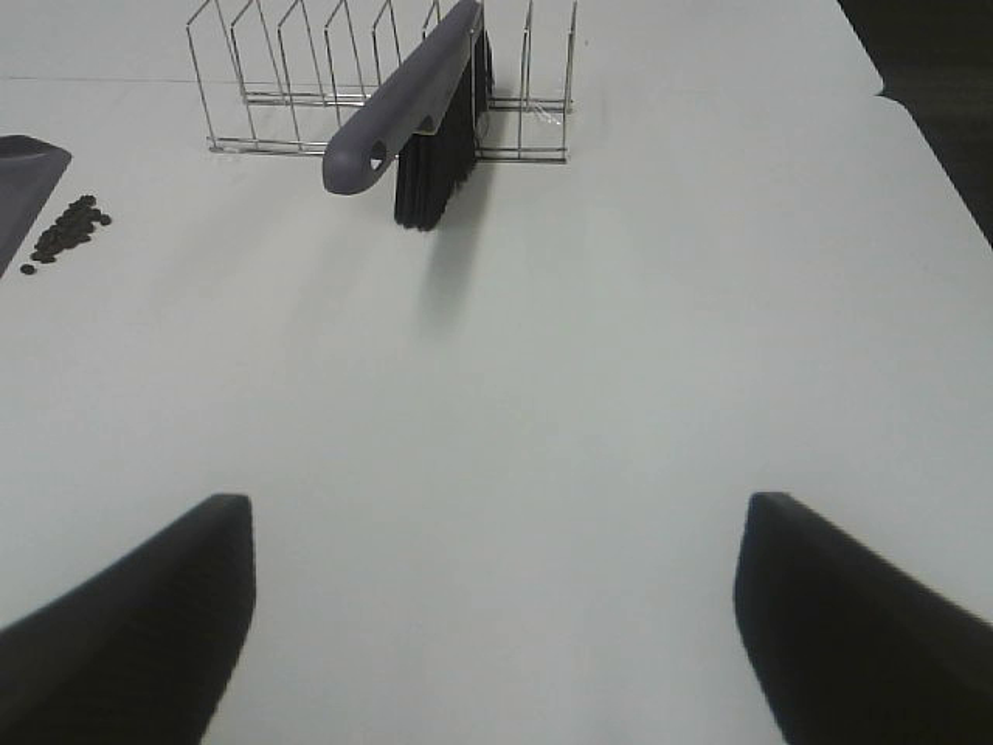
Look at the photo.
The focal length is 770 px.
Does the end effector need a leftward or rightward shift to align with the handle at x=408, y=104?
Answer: It's left for the handle at x=408, y=104.
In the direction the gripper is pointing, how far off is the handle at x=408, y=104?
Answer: 0.392 meters.
